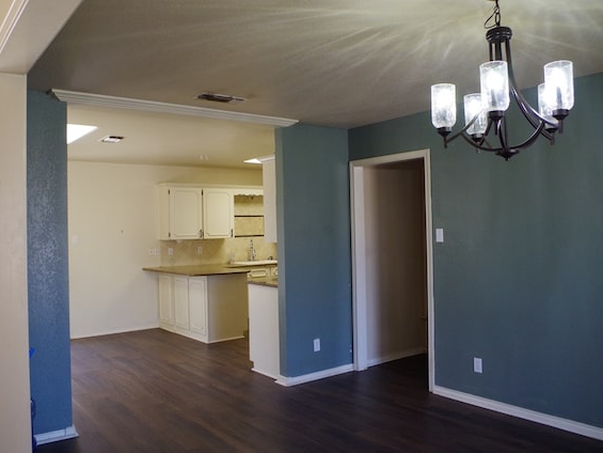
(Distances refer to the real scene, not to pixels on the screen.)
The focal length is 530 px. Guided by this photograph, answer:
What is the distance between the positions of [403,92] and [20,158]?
8.67 ft

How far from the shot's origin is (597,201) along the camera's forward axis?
3506 millimetres

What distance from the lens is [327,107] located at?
14.2ft

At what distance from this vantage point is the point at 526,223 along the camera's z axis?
3884 millimetres

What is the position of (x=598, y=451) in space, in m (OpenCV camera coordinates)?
(1.84, 1.39, 3.30)

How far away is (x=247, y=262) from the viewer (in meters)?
8.38

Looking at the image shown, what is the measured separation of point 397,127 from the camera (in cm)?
485

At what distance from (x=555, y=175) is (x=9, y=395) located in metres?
3.54

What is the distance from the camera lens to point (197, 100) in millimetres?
4007

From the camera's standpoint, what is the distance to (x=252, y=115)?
4597 millimetres

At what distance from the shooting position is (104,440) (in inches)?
142

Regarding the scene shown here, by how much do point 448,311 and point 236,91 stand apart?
8.10 ft

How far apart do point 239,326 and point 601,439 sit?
448cm

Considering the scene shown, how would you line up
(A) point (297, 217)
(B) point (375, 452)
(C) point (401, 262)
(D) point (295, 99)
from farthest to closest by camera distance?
1. (C) point (401, 262)
2. (A) point (297, 217)
3. (D) point (295, 99)
4. (B) point (375, 452)

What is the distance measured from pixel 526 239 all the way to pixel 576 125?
0.86 metres

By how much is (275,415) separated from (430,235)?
1.96 m

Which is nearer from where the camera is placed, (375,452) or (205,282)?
(375,452)

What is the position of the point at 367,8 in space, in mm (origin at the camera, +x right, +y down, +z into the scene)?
(300, -991, 2402)

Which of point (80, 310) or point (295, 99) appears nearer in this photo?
point (295, 99)

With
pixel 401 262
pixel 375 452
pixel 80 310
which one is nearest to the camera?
pixel 375 452

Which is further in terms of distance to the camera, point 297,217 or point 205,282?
point 205,282

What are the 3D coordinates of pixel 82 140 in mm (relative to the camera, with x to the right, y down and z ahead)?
(-2364, -928, 5681)

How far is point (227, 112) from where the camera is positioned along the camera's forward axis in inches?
175
